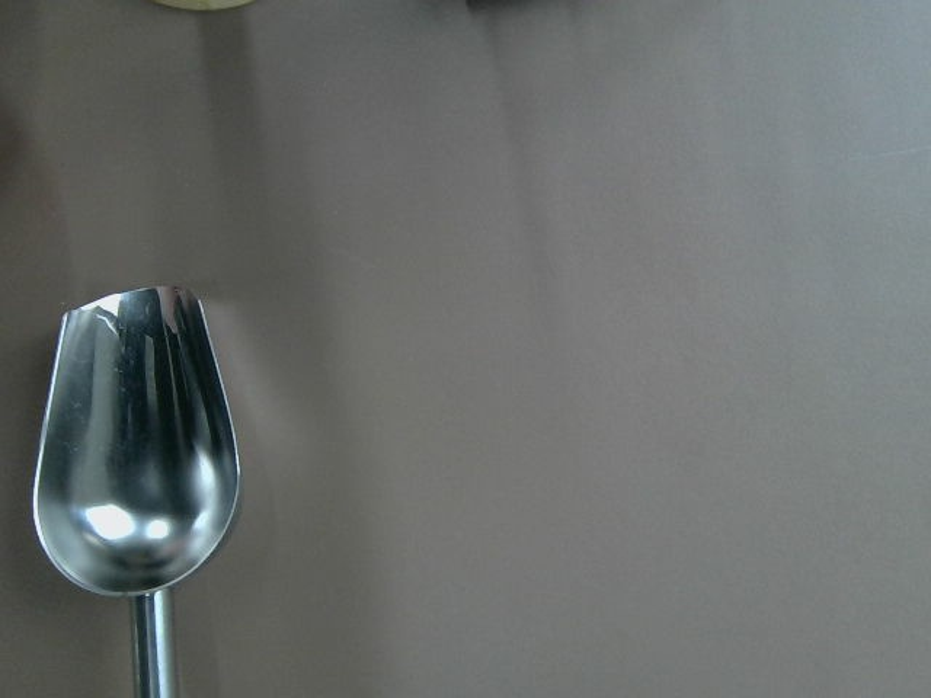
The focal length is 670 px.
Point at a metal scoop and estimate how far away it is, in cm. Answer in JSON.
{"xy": [137, 473], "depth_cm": 33.1}
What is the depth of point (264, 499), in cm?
34.9
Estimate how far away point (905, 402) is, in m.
0.346
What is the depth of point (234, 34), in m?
0.352
